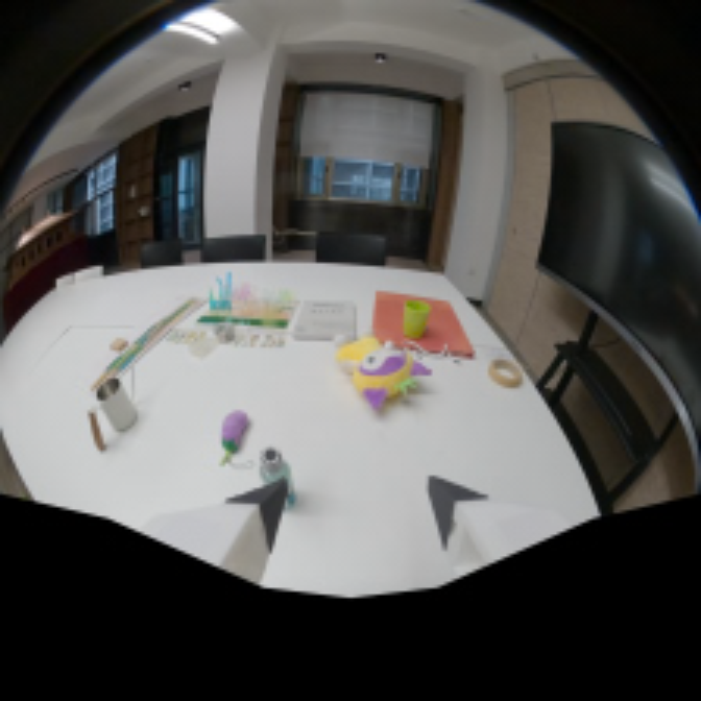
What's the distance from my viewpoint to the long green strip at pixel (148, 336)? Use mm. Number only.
684
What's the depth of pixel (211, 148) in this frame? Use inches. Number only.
79.2
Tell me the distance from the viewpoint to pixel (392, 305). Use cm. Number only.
95.2
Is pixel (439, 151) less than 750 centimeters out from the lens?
Yes
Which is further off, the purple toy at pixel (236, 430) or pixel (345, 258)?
pixel (345, 258)
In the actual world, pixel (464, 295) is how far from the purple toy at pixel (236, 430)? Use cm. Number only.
322.2
